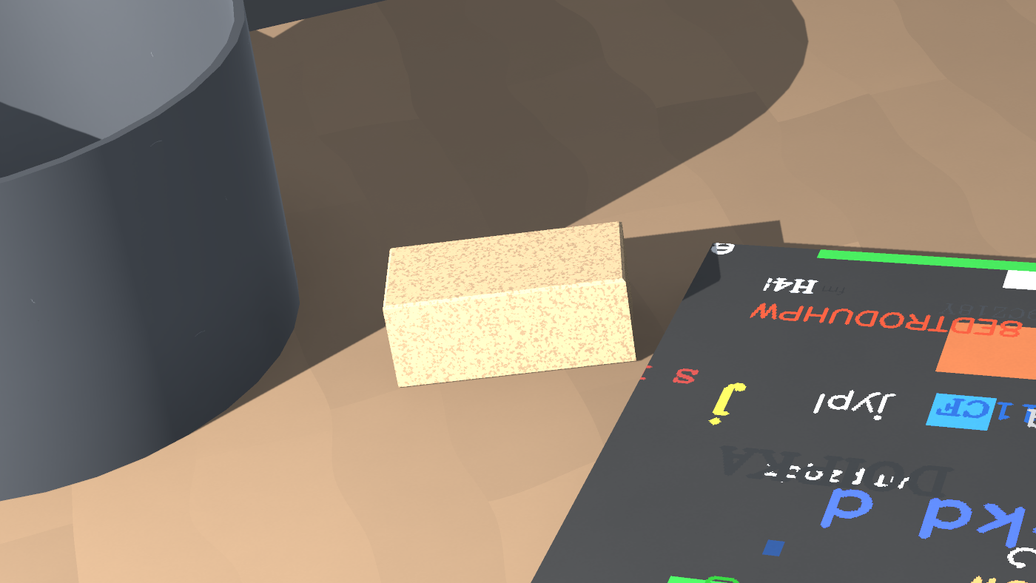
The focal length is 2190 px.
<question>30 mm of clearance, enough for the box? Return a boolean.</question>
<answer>False</answer>
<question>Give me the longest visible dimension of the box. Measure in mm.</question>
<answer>Around 69 mm</answer>
